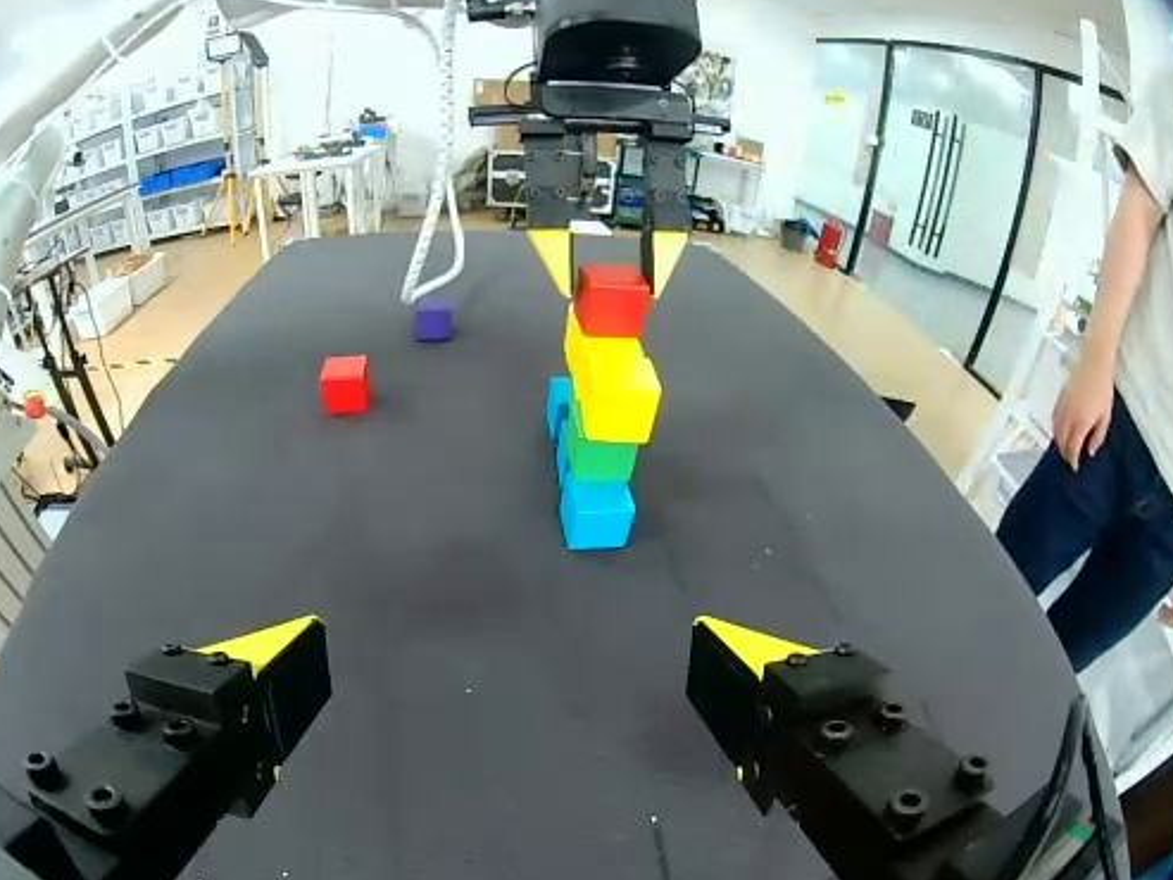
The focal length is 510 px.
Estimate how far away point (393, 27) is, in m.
2.900
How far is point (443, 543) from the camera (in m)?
0.253
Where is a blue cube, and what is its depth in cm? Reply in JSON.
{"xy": [593, 507], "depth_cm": 24.1}
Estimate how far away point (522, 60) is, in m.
3.208
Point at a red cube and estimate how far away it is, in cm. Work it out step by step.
Location: (615, 298)
Endpoints: (576, 300), (650, 300)
Span in the image = 650 - 576 = 74 px
Physical span ≈ 3.7 cm
Depth = focal length × physical span / span in the image = 510 × 3.7 / 74 = 25.5 cm
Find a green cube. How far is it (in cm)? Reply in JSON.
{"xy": [593, 460], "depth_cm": 23.8}
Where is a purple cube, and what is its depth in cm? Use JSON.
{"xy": [434, 312], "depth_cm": 40.7}
